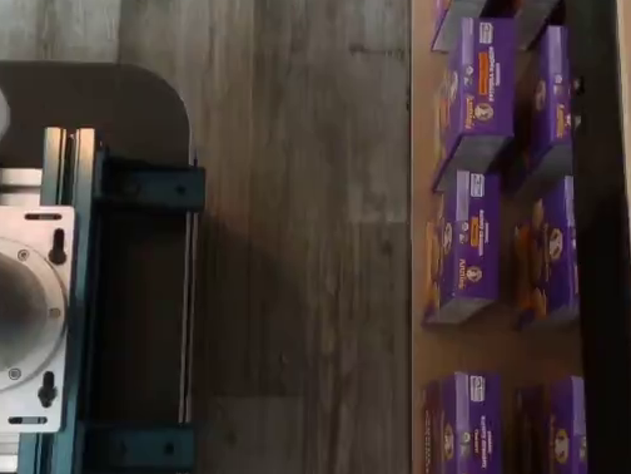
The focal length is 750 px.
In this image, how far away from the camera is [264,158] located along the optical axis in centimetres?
110.8

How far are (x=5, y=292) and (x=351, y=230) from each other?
60.4 cm

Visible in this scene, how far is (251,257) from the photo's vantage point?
1.067 metres

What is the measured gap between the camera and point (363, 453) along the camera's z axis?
3.278ft

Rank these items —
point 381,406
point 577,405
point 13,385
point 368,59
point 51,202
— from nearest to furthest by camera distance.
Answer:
point 13,385
point 51,202
point 577,405
point 381,406
point 368,59

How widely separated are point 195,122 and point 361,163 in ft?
0.820

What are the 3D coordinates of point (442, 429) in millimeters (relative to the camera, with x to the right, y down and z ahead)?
(138, 209, 811)

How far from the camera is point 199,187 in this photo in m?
0.712

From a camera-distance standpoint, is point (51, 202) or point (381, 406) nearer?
point (51, 202)

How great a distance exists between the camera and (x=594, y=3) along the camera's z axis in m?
0.383

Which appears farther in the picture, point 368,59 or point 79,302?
point 368,59

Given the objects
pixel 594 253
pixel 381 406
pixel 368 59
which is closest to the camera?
pixel 594 253

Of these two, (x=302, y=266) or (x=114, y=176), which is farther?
(x=302, y=266)

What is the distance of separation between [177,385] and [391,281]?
0.444 metres

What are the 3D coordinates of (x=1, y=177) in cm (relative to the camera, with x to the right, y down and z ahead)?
(-29.1, -5.5, 71.3)

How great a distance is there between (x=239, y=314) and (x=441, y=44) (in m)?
0.463

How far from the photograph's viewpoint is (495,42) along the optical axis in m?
0.851

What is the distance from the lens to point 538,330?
3.182 feet

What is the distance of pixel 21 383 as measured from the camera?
2.002 feet

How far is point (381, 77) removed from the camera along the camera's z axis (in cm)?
114.8

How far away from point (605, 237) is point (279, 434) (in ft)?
2.371

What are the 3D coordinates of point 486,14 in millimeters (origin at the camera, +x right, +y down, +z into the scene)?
(237, -306, 1062)

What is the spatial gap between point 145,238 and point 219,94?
18.03 inches
